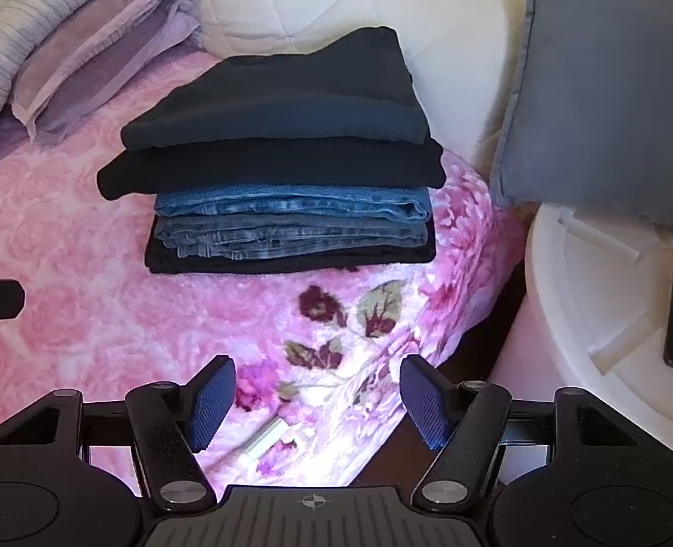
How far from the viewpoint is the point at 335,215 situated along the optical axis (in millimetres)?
485

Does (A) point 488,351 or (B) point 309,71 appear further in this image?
(A) point 488,351

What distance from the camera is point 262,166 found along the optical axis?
0.43 meters

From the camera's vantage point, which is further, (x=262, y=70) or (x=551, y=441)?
(x=262, y=70)

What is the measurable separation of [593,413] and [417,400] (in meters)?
0.05

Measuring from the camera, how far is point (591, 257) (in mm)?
508

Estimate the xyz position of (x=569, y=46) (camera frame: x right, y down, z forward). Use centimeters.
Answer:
(28.0, -26.4, 42.2)

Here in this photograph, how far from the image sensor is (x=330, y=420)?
0.47m

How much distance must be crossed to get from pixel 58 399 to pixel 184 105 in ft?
1.49

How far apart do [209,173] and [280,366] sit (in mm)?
214

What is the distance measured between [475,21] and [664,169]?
0.33 m

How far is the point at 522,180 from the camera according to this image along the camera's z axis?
55.3 centimetres

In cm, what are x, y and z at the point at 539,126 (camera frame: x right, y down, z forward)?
(25.8, -18.2, 49.5)

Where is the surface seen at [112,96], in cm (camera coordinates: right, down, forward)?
(-45.8, -36.1, 77.2)

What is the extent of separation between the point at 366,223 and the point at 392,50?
243 mm

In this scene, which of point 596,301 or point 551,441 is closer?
point 551,441

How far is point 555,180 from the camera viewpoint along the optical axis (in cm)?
52.3

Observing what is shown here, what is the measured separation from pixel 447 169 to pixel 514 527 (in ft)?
1.98

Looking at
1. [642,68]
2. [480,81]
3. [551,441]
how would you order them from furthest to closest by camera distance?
[480,81] → [642,68] → [551,441]

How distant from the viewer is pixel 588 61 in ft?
1.38

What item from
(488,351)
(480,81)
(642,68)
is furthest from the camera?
(488,351)

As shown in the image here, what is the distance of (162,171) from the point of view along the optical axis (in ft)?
1.42

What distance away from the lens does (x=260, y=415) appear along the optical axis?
16.97 inches
